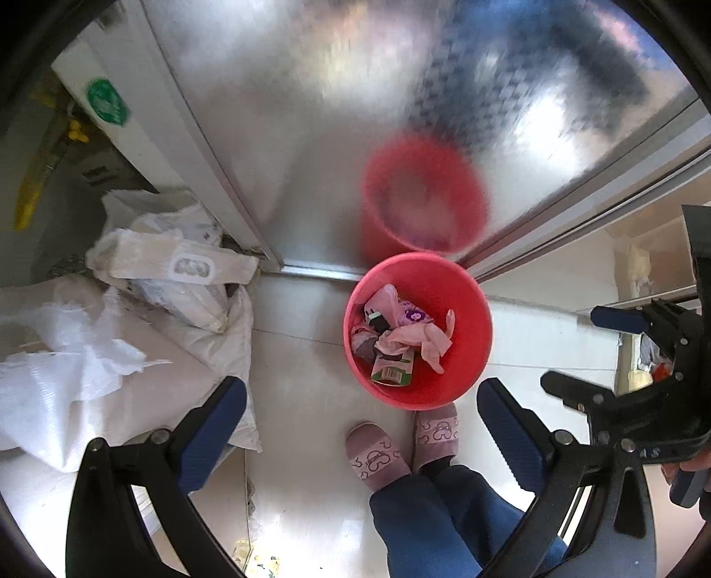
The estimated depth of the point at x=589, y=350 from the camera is 61 centimeters.
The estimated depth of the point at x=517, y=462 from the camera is 7 centimeters.
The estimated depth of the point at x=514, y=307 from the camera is 60 centimeters.
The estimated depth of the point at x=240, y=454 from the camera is 44 centimeters.
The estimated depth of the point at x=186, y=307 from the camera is 34 centimeters.
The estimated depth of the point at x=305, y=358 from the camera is 54 centimeters.
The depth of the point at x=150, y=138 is 14 centimeters.
